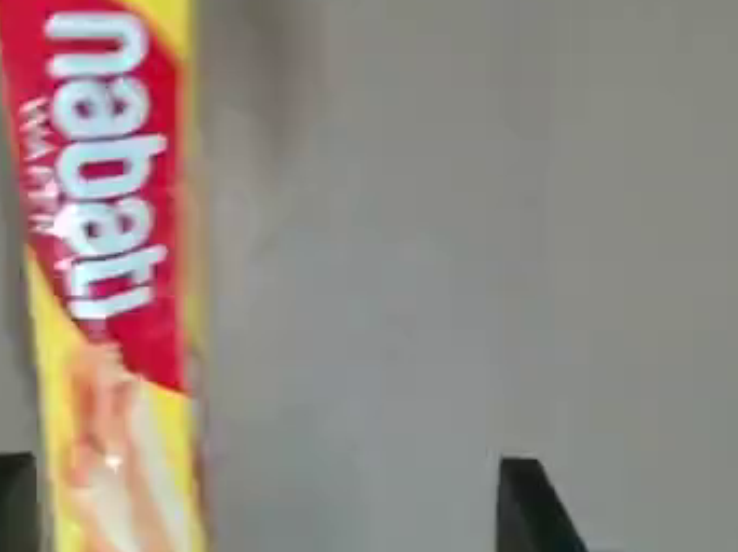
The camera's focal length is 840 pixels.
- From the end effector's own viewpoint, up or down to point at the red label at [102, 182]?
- up
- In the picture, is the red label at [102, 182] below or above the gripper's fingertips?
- above
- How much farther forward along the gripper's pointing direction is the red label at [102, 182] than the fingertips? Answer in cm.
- about 0.7 centimetres
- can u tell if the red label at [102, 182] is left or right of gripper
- left
